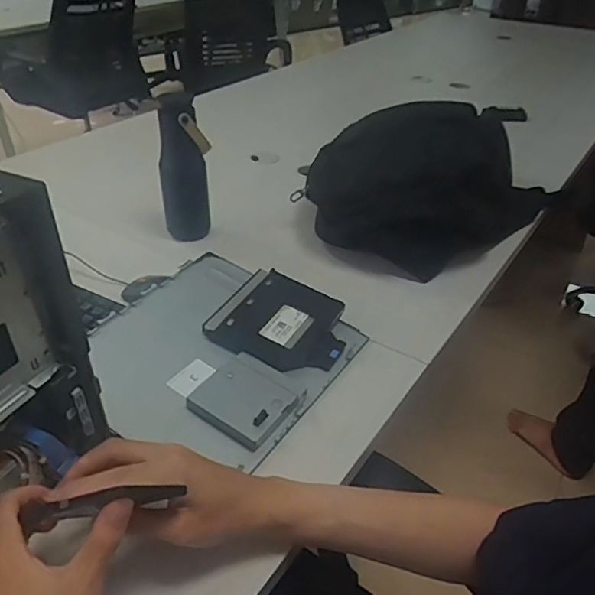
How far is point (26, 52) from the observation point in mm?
2366

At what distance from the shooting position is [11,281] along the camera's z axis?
0.419m

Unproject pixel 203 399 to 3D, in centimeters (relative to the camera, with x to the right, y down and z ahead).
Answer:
(-10.0, 10.8, 58.2)

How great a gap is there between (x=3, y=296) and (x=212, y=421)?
0.246m

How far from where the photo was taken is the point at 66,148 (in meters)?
1.057

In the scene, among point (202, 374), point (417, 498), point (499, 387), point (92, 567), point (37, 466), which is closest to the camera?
point (92, 567)

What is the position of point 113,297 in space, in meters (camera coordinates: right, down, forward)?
(-0.255, 0.001, 0.767)

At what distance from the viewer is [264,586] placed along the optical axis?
0.466 metres

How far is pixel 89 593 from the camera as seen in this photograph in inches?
13.82

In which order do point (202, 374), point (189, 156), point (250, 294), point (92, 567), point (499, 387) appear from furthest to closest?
point (499, 387), point (189, 156), point (250, 294), point (202, 374), point (92, 567)

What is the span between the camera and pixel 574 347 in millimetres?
1869

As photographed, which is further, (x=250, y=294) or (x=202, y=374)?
(x=250, y=294)

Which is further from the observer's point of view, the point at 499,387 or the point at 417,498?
the point at 499,387

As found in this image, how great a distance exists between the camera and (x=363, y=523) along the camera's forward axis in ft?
1.542

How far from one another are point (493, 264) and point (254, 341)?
0.448m

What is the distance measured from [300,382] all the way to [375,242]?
0.284 m

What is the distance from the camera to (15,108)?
2535 millimetres

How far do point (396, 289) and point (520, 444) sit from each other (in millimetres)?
955

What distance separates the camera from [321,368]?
65.3 centimetres

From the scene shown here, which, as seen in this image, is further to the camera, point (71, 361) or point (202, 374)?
point (202, 374)

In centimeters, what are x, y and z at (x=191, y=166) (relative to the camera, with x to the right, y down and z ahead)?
(-16.2, -20.1, 84.5)

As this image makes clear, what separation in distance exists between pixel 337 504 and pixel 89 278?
0.514 meters

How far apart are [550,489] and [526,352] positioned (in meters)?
0.503
